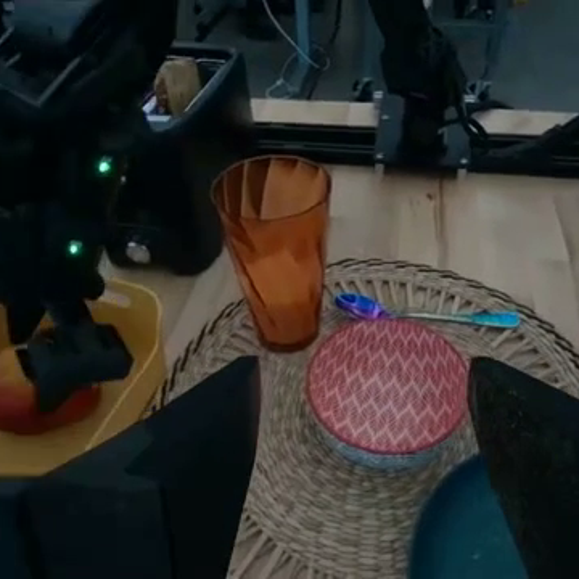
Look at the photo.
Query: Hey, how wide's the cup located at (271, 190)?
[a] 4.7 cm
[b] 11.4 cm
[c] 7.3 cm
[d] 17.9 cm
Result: [c]
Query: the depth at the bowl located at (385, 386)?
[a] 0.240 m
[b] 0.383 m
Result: [b]
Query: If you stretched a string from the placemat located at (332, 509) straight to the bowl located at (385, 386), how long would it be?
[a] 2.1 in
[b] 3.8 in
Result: [b]
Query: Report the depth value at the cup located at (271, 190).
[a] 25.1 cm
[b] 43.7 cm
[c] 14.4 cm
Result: [b]
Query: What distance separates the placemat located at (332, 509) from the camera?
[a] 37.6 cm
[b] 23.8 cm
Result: [a]
